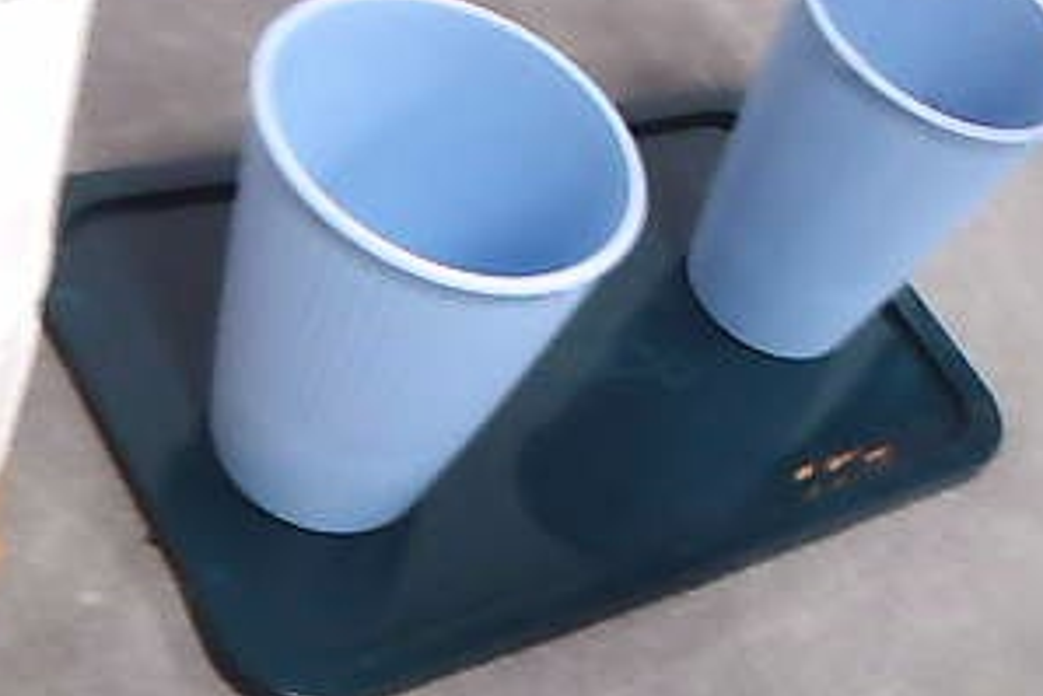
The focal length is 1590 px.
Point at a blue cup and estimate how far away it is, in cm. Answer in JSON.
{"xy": [869, 159], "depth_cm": 41.3}
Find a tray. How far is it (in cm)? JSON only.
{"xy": [659, 456], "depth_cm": 44.7}
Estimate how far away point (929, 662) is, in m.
0.448
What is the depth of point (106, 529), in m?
0.372
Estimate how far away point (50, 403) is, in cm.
38.5
